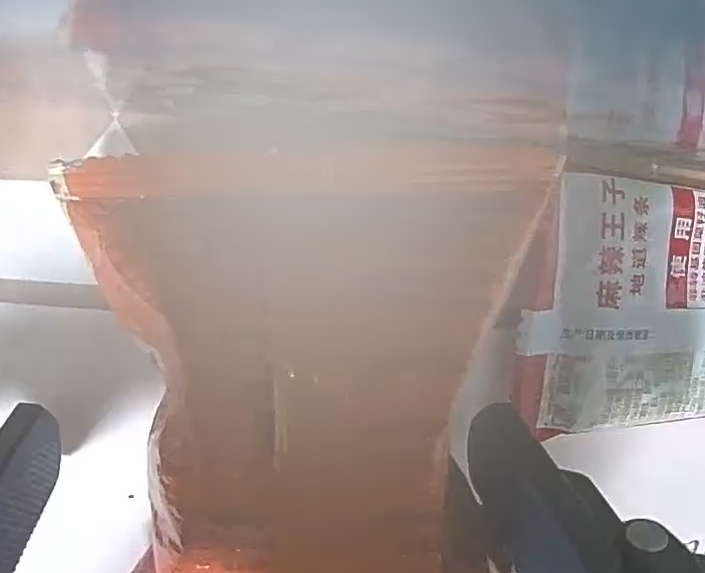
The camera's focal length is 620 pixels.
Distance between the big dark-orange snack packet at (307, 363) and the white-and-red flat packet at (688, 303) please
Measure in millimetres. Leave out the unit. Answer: 93
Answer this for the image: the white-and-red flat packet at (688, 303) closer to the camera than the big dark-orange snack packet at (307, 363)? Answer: no
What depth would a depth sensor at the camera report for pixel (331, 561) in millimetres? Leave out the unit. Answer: 90
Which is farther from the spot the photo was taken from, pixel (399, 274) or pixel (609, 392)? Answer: pixel (609, 392)
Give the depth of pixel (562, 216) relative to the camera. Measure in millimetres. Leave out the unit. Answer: 117
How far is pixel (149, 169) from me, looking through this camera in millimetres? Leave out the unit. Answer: 81
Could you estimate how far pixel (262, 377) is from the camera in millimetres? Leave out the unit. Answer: 87
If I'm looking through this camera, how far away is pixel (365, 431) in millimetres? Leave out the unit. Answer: 90
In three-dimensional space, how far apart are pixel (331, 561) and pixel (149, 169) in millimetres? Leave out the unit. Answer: 65
